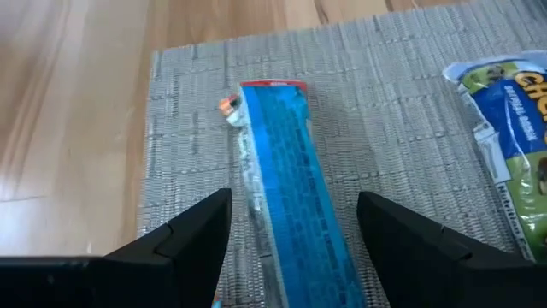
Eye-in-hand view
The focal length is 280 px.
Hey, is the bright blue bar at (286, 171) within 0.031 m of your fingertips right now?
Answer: Yes.
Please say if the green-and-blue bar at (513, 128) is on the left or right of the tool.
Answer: Right.
